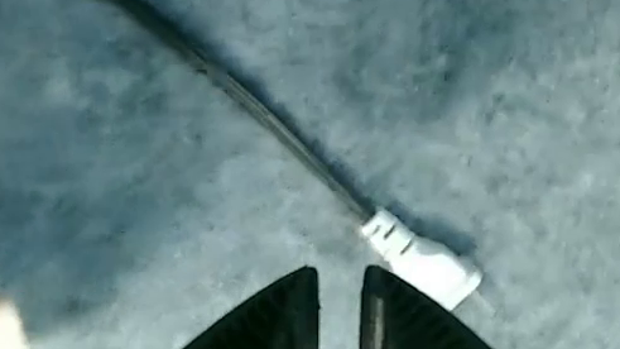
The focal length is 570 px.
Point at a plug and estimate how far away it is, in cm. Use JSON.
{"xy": [422, 262], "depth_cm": 17.3}
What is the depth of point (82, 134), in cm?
14.5
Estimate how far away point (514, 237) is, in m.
0.18
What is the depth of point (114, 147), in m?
0.15
